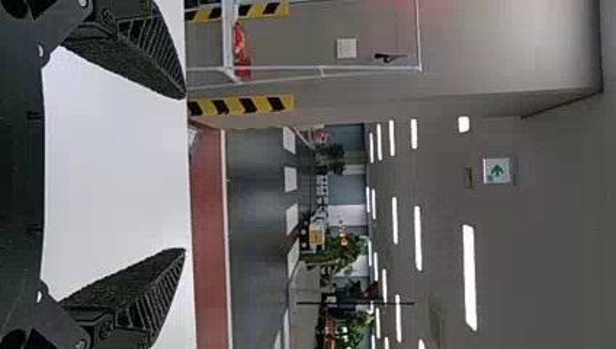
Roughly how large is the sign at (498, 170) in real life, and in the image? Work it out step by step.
Real size: about 22.7 cm
Edge pixels: (485, 172), (511, 170)
Apparent size = sqrt((511 - 485)^2 + (172 - 170)^2) = 26 px
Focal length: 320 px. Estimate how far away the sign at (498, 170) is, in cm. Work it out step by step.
Depth = focal length * real size / apparent size = 320 * 22.7 / 26 = 279.4 cm
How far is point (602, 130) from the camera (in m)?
1.90
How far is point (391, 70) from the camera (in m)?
1.98
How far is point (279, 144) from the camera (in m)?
6.21
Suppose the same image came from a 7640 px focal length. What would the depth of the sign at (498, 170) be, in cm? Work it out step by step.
Depth = focal length * real size / apparent size = 7640 * 22.7 / 26 = 6670.3 cm
